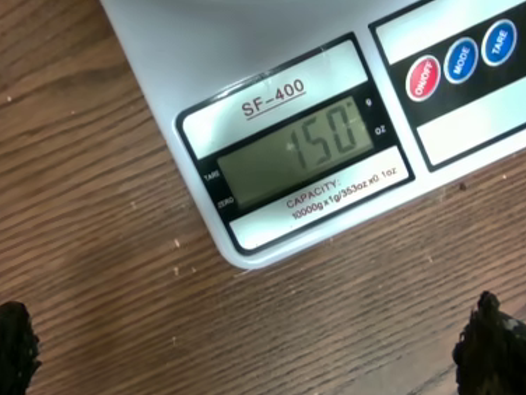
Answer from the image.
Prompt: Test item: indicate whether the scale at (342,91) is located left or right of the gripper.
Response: right

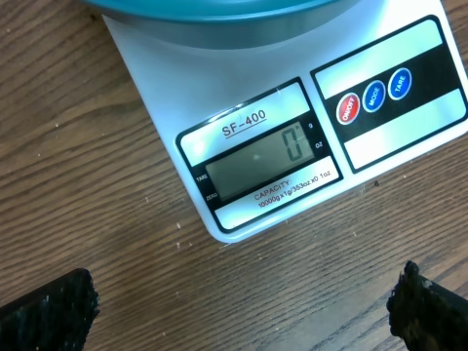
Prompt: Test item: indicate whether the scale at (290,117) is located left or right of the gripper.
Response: right

